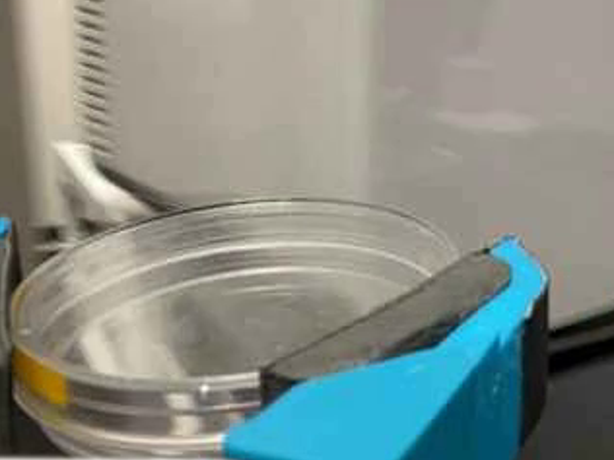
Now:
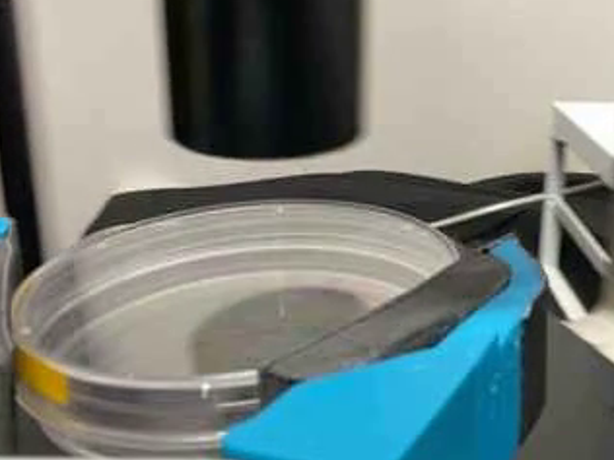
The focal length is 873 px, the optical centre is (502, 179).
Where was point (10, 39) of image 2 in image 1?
out of view
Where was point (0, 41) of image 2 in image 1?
out of view
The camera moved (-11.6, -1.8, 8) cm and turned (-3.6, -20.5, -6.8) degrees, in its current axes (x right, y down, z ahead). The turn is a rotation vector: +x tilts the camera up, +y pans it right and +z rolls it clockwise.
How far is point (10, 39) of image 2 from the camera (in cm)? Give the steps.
In image 1: out of view, so can't triangulate
Depth: about 83.7 cm
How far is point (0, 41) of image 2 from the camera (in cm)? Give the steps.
In image 1: out of view, so can't triangulate
Depth: about 83.7 cm
